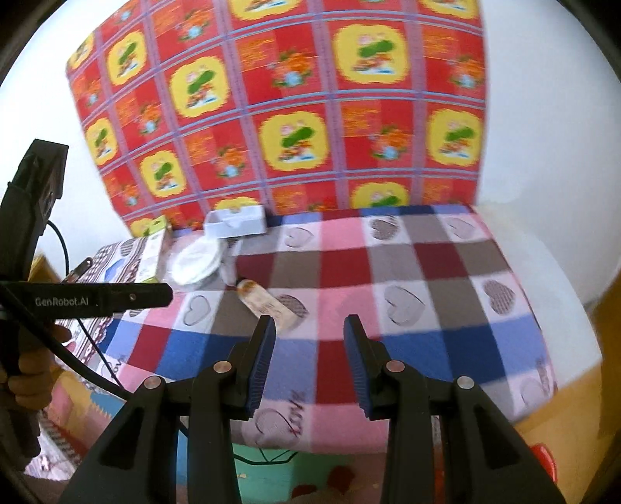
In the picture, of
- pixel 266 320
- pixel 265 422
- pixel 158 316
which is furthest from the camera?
pixel 158 316

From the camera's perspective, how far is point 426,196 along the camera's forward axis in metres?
0.431

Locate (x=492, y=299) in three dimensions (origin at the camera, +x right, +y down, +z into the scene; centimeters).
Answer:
(24.2, 5.4, 24.8)

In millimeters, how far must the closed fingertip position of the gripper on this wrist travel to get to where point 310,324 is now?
159

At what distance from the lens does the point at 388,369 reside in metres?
0.075

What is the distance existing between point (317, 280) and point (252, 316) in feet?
0.336

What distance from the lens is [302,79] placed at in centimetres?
30.6

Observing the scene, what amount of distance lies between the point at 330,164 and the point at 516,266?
36.7 centimetres

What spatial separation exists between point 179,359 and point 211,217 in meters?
0.263

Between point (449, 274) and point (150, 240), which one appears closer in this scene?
point (449, 274)

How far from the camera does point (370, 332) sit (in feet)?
0.850

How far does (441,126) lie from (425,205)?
161 mm

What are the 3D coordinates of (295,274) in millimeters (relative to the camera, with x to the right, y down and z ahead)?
(-22, 23, 350)

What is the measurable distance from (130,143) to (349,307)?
55.9cm

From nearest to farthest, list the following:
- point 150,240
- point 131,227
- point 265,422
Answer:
point 265,422 < point 150,240 < point 131,227

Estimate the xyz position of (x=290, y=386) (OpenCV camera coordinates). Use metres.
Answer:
(-0.021, 0.135, 0.227)

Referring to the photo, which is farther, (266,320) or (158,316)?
(158,316)

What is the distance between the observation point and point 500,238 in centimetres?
32.0

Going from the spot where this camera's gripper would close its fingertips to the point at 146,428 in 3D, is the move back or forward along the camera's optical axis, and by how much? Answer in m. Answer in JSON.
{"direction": "back", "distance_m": 0.085}

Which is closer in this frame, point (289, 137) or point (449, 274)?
point (449, 274)

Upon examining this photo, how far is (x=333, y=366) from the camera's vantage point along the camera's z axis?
237mm

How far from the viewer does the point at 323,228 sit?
1.389 feet

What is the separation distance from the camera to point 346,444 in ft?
0.565

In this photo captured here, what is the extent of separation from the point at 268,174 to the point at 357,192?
0.175m

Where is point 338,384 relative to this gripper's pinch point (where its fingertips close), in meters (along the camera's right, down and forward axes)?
(0.028, 0.093, 0.092)

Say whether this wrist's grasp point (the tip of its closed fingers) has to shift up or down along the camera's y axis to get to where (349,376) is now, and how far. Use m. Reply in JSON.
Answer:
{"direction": "down", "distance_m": 0.086}

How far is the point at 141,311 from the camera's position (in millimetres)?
344
